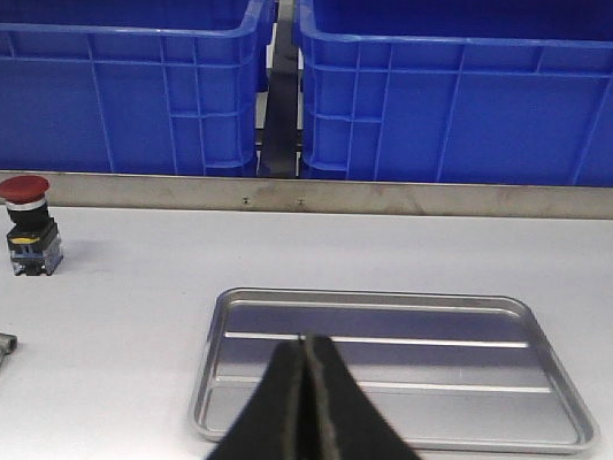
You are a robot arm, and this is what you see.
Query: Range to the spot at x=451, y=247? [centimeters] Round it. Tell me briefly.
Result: About 54 centimetres.
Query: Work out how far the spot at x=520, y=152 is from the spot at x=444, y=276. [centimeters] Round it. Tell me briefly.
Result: Somewhere around 17 centimetres.
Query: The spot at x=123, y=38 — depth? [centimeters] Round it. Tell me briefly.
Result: It's roughly 50 centimetres from the lens.
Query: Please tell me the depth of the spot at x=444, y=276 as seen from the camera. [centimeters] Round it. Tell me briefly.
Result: About 49 centimetres from the camera.
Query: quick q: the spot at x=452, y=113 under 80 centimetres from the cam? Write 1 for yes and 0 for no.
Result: 1
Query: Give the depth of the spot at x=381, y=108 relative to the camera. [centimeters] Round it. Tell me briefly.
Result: Somewhere near 54 centimetres.
